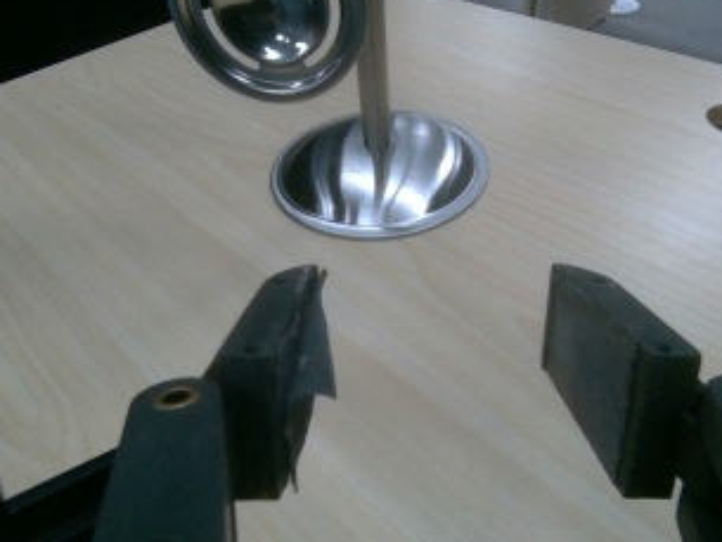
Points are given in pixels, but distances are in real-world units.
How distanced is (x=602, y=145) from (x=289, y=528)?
1.037ft

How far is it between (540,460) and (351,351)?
100mm

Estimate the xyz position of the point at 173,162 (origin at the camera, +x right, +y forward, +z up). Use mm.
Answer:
(-137, 385, 80)

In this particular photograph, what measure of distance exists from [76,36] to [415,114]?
56.2cm

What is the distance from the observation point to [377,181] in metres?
0.34

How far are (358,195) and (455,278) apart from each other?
8.9 cm

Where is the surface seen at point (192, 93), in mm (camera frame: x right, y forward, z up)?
(-146, 456, 155)

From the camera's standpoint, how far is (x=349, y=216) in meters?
0.32

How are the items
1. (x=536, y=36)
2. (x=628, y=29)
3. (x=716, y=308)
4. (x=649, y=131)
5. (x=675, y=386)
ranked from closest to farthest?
(x=675, y=386) → (x=716, y=308) → (x=649, y=131) → (x=536, y=36) → (x=628, y=29)

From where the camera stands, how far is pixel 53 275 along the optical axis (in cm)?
31.3

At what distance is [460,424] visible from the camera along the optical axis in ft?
0.74

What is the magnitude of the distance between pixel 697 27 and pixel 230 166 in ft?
8.15

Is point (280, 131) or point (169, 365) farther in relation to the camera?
point (280, 131)

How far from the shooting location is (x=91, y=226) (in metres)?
0.34

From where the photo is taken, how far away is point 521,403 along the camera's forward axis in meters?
0.23

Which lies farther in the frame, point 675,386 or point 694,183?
point 694,183

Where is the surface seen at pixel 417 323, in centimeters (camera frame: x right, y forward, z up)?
(3.0, 26.6, -2.7)

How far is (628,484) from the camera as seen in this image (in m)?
0.07

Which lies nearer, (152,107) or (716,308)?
(716,308)

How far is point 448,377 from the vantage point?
0.795 ft

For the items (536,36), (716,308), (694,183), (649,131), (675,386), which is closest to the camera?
(675,386)

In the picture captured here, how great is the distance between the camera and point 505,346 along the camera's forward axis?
0.823 feet

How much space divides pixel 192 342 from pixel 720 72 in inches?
18.29
